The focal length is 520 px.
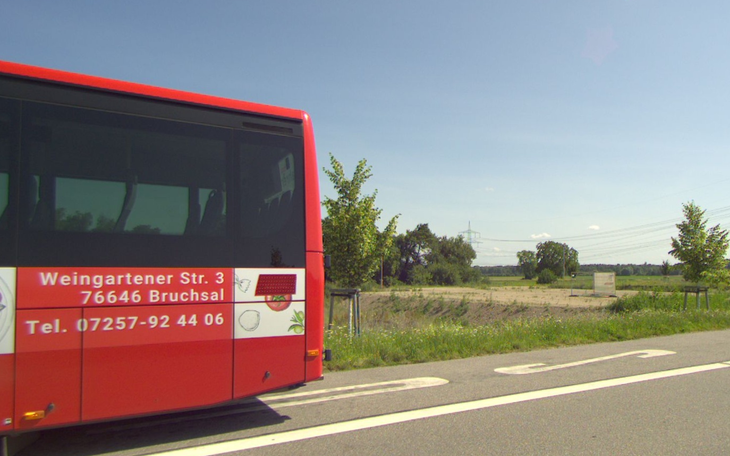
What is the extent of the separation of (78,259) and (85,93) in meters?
1.25

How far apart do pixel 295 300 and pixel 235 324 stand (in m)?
0.58

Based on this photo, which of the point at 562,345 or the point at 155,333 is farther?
the point at 562,345

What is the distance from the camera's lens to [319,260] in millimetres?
5204

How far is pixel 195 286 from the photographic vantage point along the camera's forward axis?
4.65m

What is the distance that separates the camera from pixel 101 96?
4600 mm

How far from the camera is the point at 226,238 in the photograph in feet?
15.4

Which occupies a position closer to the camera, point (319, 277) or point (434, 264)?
point (319, 277)

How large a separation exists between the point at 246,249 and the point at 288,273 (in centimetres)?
44

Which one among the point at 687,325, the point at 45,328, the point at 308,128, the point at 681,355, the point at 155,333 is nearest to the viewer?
the point at 45,328

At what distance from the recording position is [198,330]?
15.1ft

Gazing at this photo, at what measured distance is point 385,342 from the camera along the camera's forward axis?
913 centimetres

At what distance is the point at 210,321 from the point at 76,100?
1985mm

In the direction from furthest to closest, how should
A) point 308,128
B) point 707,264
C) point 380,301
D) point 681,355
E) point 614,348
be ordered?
point 380,301
point 707,264
point 614,348
point 681,355
point 308,128

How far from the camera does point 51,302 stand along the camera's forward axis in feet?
13.8

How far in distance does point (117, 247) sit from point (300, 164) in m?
1.71

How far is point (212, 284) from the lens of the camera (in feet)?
15.5

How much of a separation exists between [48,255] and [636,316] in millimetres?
12119

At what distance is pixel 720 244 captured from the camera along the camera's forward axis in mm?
16462

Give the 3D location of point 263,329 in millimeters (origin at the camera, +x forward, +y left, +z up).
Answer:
(4858, 913, -896)

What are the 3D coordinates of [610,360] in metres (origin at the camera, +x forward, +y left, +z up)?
(7.51, -3.72, -1.94)

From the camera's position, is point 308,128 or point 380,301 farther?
point 380,301

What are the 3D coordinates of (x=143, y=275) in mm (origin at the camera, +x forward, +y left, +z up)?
(4470, 1778, -377)
